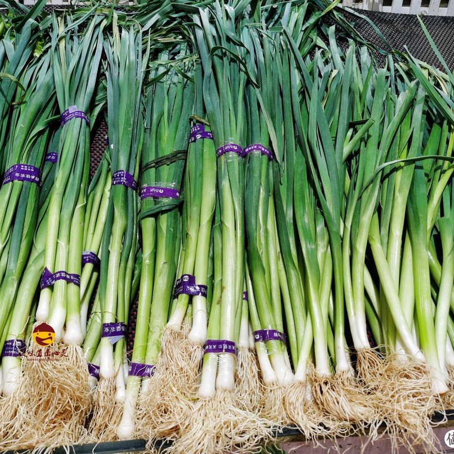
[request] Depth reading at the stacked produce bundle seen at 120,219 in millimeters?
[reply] 704 mm
